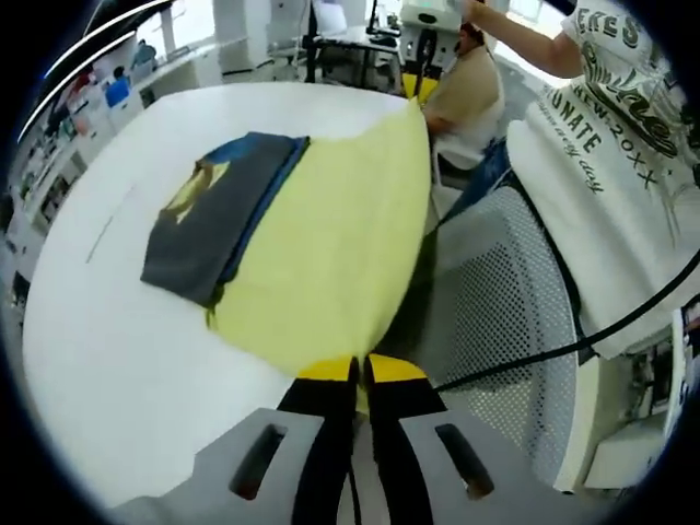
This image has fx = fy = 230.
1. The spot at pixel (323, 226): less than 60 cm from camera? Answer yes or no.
Yes.
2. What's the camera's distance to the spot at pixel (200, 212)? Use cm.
28.7 cm.
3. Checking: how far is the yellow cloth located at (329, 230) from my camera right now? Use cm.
27.4 cm.
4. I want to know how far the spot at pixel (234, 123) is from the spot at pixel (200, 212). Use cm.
29.4 cm.
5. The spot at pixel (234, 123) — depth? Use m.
0.426 m.
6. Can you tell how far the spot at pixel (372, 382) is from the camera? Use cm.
9.0 cm.
